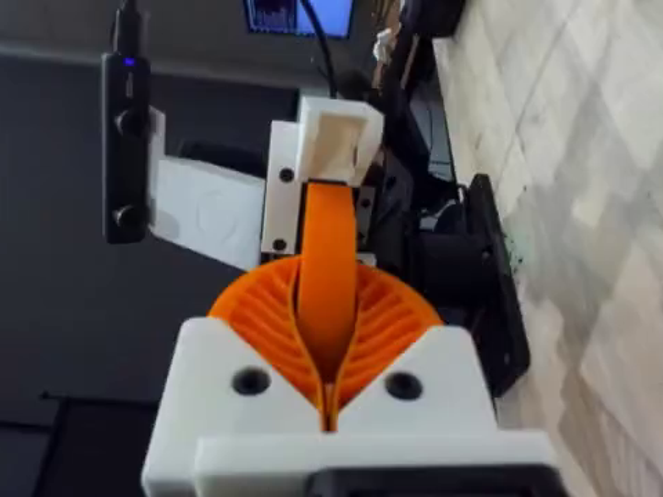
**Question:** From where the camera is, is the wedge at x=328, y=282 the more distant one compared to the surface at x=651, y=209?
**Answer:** Nope.

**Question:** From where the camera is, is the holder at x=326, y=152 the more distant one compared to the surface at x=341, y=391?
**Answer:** Yep.

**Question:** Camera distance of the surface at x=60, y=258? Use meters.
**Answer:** ~2.505 m.

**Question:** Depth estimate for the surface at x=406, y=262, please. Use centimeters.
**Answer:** ~43.1 cm.

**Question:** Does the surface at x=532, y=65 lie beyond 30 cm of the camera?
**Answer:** Yep.

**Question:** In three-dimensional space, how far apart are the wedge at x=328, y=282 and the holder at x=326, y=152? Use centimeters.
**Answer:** ~9.2 cm.

